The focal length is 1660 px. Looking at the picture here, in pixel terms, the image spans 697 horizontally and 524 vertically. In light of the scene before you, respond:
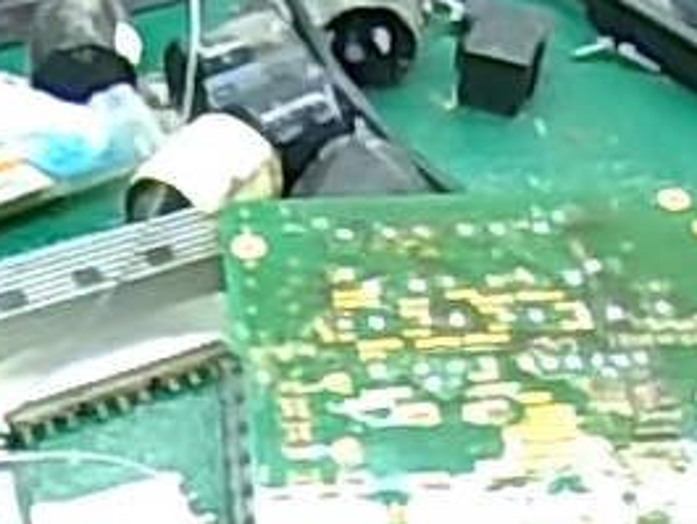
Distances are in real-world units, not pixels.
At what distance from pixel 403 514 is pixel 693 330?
90 mm

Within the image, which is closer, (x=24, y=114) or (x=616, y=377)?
(x=616, y=377)

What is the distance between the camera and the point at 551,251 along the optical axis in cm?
40.0

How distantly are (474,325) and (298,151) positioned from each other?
0.090 metres

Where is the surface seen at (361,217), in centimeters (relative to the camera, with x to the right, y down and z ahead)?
(0.3, -1.1, 40.8)

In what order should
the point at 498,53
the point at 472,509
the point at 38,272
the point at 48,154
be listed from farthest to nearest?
the point at 498,53 > the point at 48,154 > the point at 38,272 > the point at 472,509

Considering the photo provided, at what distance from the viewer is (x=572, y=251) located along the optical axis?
0.401 m

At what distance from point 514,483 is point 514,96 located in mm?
189

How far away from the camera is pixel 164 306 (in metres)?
0.404

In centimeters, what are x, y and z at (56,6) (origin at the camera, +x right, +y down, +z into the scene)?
(-8.3, -7.2, 47.4)

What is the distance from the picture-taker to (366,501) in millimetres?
337

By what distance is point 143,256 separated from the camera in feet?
1.319

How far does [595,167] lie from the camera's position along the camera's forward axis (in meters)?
0.484

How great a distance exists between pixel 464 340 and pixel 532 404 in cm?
2.4

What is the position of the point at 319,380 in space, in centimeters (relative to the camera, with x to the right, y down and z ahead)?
(-0.6, 2.6, 36.4)

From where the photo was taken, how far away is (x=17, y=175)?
43.5 centimetres

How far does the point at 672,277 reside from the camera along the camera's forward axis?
0.395m

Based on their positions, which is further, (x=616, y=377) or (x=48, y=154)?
(x=48, y=154)

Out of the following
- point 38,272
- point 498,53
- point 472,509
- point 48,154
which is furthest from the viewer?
point 498,53

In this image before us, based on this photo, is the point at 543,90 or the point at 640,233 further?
the point at 543,90

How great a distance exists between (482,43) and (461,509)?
0.203 metres

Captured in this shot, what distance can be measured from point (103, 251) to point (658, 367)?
135 millimetres

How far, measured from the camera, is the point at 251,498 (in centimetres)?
33.7
